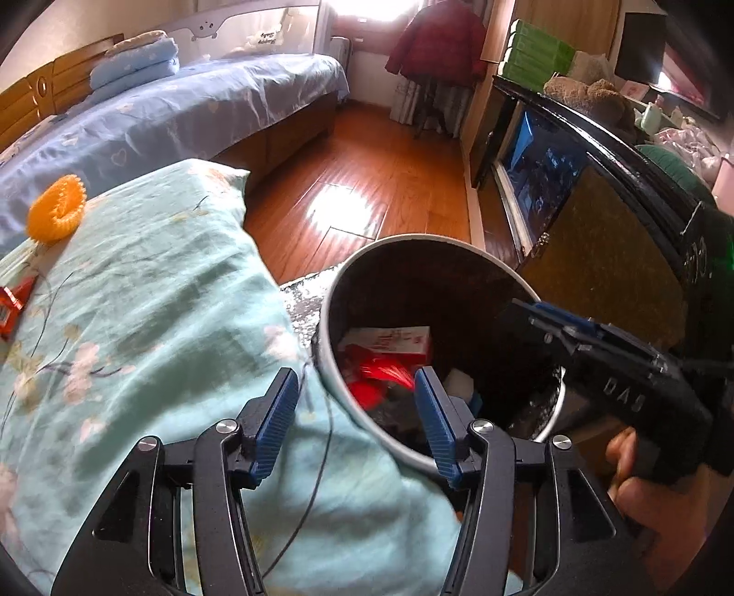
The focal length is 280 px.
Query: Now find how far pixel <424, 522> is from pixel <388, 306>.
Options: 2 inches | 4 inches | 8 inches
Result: 8 inches
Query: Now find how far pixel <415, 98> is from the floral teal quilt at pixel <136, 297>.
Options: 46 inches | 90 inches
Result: 90 inches
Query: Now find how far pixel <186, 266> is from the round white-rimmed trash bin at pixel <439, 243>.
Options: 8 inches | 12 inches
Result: 8 inches
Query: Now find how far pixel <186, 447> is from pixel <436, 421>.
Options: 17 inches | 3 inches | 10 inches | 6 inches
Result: 3 inches
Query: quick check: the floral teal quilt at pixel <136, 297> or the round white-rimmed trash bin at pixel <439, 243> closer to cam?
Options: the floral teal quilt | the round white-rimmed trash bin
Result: the floral teal quilt
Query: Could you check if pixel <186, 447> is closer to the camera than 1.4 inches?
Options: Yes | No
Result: No
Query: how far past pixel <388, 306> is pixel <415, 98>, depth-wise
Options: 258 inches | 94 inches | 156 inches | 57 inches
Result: 57 inches
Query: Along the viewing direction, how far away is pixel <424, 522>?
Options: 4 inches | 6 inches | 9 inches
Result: 4 inches
